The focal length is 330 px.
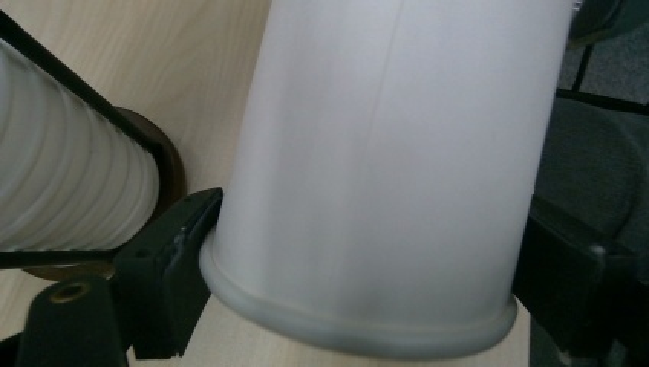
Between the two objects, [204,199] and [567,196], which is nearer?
[204,199]

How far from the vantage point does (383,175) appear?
0.061 meters

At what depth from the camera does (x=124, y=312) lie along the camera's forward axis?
0.205 feet

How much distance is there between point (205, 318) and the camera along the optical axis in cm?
18.4

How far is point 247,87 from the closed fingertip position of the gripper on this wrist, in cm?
15.2

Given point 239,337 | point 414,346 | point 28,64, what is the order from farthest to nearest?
point 239,337 → point 28,64 → point 414,346

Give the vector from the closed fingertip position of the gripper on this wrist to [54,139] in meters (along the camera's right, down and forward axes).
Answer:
(-0.109, -0.022, 0.007)

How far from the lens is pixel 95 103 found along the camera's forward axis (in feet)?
0.460

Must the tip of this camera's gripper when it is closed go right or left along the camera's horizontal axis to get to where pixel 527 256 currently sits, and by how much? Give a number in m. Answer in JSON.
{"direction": "right", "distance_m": 0.035}

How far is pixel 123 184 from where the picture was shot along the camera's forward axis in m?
0.160

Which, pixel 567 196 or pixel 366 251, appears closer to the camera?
pixel 366 251

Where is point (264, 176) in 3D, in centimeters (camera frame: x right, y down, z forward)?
(-1.2, -0.1, 6.8)

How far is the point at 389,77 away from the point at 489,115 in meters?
0.020

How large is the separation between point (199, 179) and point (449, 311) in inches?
7.00

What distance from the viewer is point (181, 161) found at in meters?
0.209

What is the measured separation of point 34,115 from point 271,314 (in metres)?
0.112

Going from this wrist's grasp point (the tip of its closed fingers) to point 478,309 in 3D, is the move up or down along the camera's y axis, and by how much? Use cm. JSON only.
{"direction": "down", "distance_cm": 1.9}

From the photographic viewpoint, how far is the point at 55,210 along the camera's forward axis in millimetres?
128

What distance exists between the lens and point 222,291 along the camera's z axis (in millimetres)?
69

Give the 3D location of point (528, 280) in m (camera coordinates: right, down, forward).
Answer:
(0.046, 0.022, 0.073)

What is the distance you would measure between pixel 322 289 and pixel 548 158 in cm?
33.5

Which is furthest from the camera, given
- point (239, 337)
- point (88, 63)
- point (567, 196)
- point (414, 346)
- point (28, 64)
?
point (567, 196)

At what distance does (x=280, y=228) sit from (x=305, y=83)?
2.9 centimetres

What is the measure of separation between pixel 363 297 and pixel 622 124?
1.286ft

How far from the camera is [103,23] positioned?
0.242 meters

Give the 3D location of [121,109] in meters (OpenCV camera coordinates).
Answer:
(-0.124, -0.046, 0.203)

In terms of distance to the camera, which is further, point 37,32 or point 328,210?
point 37,32
